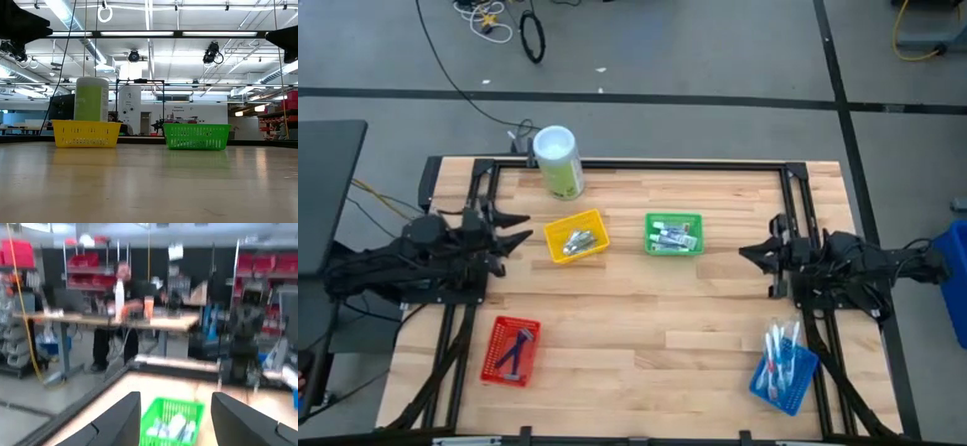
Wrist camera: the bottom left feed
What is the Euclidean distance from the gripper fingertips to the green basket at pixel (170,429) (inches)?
16.3 inches
